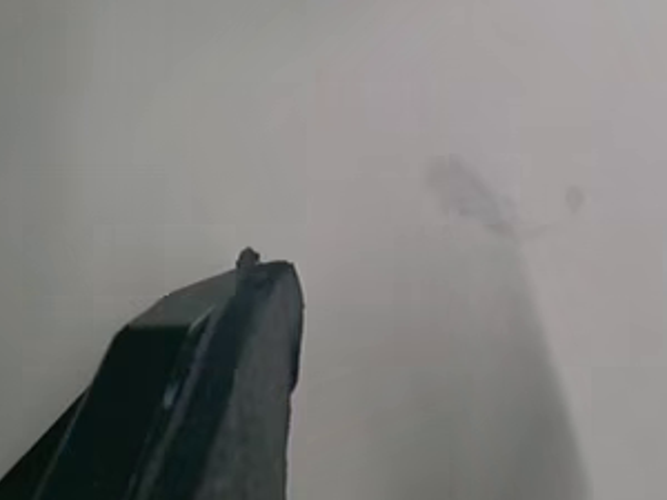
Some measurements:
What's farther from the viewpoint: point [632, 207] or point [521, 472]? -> Point [632, 207] is the more distant one.
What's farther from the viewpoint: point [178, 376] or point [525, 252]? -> Point [525, 252] is the more distant one.
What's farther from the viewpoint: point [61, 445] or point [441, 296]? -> Point [441, 296] is the more distant one.
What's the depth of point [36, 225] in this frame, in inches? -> 4.6 inches.
